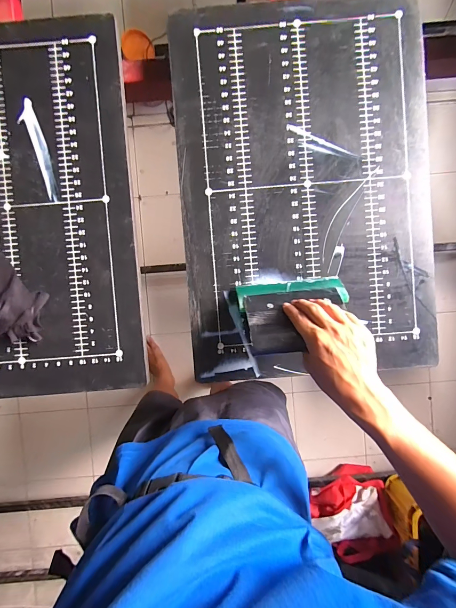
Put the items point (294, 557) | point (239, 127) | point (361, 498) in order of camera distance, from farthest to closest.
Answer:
point (361, 498), point (239, 127), point (294, 557)

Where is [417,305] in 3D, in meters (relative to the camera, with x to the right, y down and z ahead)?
(0.308, 0.002, 0.494)

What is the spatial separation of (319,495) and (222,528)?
1.239m

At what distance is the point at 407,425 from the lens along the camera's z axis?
358 mm

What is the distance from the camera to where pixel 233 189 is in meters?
0.484

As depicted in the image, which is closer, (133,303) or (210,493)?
(210,493)

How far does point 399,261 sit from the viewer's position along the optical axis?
0.489 metres

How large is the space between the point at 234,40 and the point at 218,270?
0.364 m

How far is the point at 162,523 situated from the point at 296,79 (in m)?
0.624

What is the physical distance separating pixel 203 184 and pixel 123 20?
59.40 inches

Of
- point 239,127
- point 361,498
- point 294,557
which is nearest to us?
point 294,557

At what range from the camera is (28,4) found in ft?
4.188

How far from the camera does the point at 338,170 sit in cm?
48.4

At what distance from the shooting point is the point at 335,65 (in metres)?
0.479

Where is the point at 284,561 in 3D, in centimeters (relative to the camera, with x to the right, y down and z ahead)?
(5.7, 26.3, 31.1)

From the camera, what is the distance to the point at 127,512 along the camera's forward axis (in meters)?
0.337

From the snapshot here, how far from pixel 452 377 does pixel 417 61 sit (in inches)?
55.34

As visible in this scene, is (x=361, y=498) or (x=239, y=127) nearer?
(x=239, y=127)

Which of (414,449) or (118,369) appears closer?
(414,449)

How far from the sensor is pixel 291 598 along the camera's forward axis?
22.9cm

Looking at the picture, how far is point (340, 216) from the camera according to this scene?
48.6 cm

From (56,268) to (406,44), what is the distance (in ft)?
2.169

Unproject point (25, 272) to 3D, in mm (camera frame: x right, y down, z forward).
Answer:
(-330, -51, 488)
